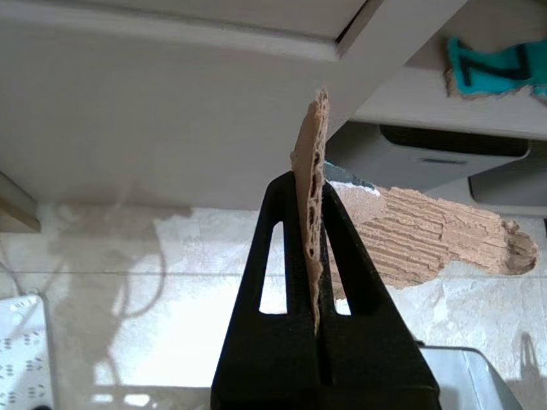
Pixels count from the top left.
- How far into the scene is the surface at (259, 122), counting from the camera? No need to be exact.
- Roughly 43 cm from the viewpoint.
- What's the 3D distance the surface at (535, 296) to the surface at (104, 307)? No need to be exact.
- Close to 96 cm.
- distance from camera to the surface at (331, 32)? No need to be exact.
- The camera is 30 cm from the surface at (331, 32).
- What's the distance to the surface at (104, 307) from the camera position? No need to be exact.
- I'd say 79 cm.
